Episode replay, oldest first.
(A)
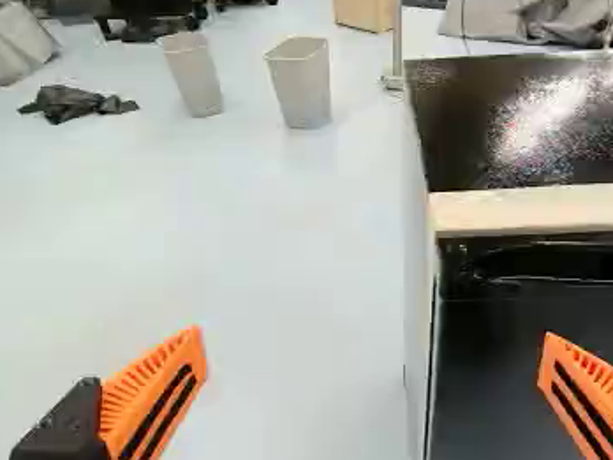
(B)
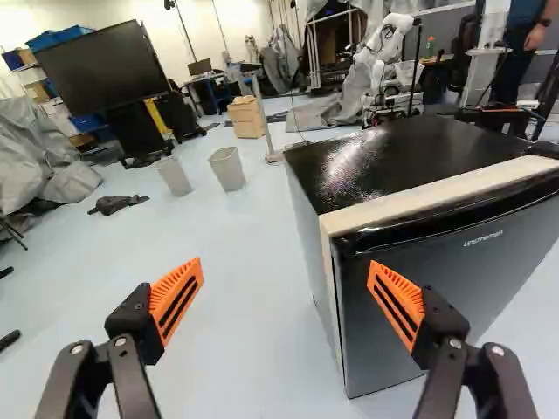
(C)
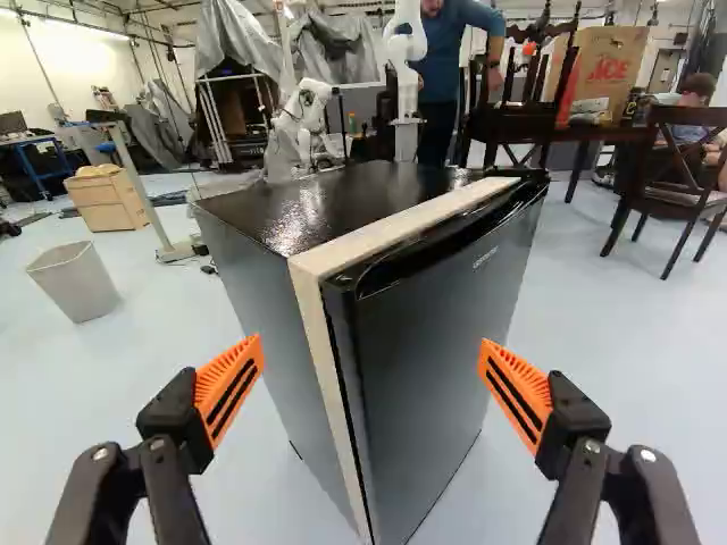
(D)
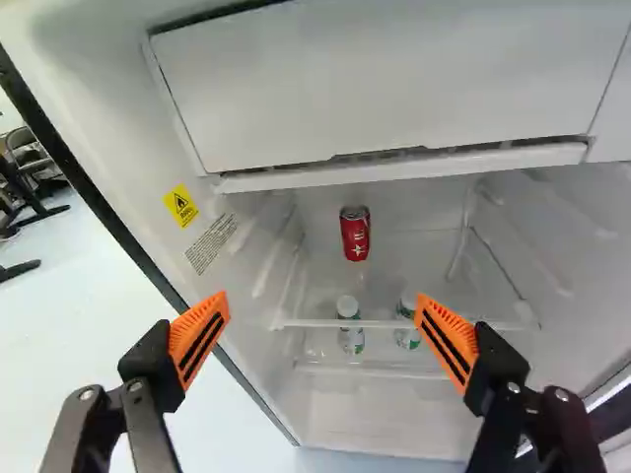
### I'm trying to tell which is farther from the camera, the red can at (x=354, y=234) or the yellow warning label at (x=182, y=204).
The red can

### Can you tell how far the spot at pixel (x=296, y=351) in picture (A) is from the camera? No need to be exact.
4 feet

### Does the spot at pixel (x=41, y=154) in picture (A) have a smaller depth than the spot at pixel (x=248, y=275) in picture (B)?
No

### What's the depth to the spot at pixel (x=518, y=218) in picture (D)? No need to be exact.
1 foot

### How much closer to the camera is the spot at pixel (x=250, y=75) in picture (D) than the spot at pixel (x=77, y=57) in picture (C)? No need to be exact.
15 feet

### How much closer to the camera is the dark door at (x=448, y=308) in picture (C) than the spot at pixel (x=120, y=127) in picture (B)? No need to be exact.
11 feet

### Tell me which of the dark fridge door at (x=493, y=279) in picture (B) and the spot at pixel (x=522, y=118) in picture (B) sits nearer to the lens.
The dark fridge door at (x=493, y=279) in picture (B)

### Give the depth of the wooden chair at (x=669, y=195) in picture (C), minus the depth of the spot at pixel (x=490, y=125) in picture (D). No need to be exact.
4 feet

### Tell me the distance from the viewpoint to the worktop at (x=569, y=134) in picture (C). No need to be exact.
6 feet

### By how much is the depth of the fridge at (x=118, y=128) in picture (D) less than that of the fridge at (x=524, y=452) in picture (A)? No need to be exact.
1 foot

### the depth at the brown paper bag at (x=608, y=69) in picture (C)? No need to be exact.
6 feet

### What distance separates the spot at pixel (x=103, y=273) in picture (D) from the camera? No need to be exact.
4 feet

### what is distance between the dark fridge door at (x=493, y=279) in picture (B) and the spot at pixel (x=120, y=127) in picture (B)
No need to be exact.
16 feet

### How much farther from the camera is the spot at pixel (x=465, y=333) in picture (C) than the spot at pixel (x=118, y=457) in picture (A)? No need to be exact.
1 foot

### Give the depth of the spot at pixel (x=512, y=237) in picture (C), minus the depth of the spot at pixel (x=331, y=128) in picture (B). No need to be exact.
-9 feet

